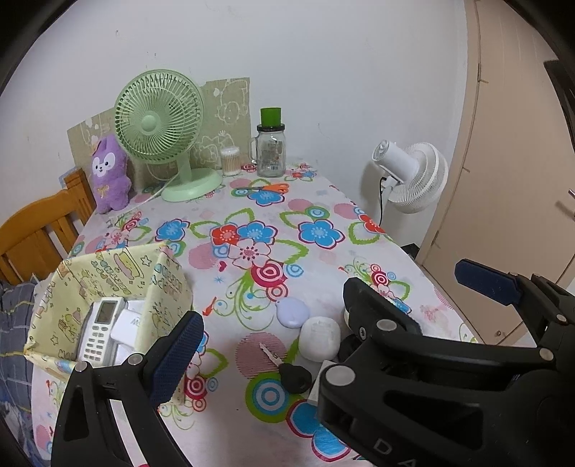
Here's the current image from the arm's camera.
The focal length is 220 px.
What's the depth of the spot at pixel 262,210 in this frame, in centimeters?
44.2 centimeters

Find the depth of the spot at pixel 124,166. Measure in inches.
17.7 inches

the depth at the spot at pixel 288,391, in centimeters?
19.3 centimeters

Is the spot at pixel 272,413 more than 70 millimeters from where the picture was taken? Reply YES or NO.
YES

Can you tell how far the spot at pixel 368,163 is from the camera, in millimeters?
806 millimeters

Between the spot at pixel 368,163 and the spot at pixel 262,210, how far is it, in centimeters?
59.0 centimeters

